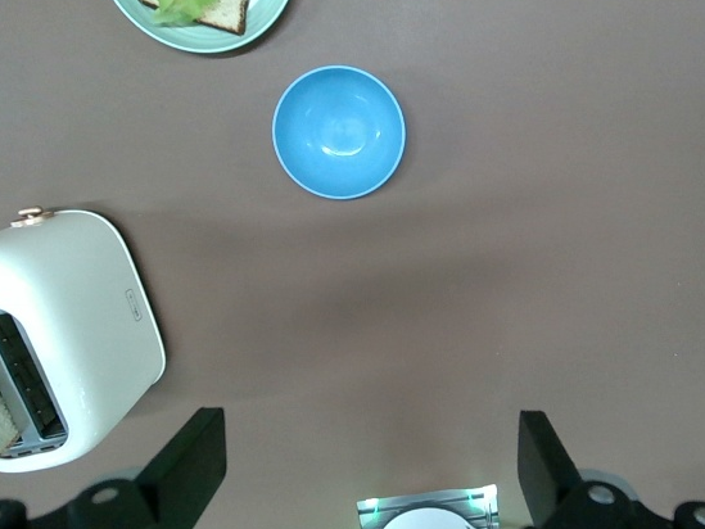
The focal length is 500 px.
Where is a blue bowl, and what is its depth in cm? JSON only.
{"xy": [338, 118], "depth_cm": 54.4}
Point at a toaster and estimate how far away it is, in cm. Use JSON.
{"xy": [77, 352], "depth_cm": 46.5}
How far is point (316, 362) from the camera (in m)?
0.634
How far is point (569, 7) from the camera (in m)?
0.527
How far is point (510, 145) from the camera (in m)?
0.565
